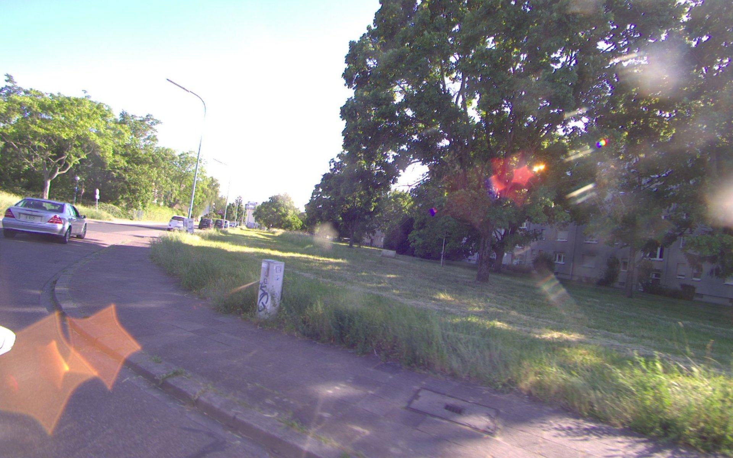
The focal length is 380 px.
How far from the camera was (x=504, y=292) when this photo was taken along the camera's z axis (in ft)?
50.9

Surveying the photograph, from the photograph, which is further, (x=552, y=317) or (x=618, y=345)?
(x=552, y=317)

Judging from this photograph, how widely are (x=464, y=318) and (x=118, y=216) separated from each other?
51753 millimetres

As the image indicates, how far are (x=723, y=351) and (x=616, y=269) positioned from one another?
3350 cm

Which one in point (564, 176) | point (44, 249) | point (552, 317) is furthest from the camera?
point (564, 176)

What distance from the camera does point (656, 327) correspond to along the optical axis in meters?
10.5

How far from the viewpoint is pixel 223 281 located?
24.8 ft

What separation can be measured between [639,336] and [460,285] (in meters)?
7.03

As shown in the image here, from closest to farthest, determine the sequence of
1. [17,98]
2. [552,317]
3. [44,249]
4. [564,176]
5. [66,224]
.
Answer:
1. [552,317]
2. [44,249]
3. [66,224]
4. [564,176]
5. [17,98]

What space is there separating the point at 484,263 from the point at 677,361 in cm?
1194

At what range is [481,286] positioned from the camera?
16908 millimetres

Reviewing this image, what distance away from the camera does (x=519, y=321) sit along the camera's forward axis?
7.63 m

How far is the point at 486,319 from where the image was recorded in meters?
7.32

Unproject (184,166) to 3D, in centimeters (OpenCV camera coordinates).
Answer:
(-3521, -1343, 7216)

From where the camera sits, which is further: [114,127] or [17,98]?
[114,127]

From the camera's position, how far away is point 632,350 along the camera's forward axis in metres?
6.43

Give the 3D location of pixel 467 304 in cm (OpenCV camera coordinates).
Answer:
(247, 157, 940)

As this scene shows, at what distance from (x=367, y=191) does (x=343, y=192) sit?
9.71ft

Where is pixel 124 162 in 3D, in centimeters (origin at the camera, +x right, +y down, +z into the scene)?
(-2969, -908, 4593)

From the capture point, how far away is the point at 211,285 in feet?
24.7

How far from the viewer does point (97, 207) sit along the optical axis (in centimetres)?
4459

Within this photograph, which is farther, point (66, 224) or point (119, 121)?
point (119, 121)

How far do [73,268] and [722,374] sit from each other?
1260cm
